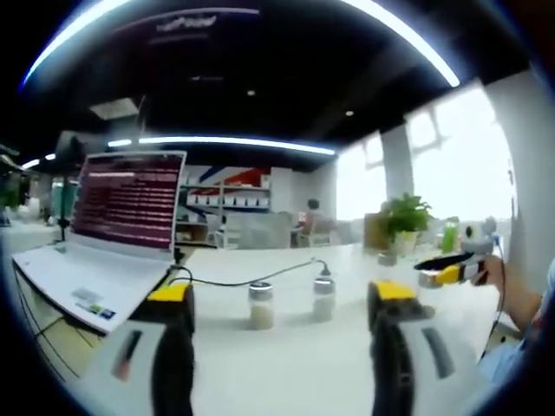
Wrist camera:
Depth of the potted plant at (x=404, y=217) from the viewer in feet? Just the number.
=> 2.9
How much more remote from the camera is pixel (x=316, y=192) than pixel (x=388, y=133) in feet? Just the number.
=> 9.0
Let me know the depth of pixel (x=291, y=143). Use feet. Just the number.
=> 12.9
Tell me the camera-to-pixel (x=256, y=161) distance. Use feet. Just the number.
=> 17.3
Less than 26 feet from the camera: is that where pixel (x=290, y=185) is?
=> Yes
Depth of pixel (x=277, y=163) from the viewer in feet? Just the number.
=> 17.9
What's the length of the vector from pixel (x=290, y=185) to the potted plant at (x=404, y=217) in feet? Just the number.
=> 15.3
